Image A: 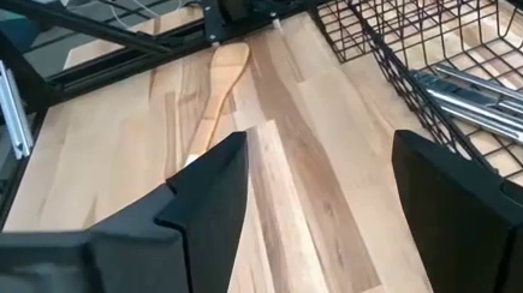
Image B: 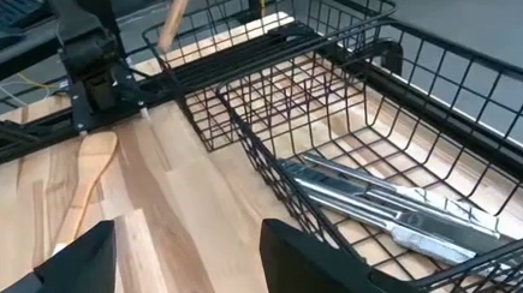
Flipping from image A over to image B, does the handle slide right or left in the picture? left
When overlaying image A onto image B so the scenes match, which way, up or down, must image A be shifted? down
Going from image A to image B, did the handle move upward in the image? no
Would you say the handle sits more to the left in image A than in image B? no
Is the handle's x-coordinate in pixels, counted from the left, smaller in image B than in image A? yes
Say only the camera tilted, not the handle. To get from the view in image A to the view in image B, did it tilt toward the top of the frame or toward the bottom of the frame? toward the top of the frame
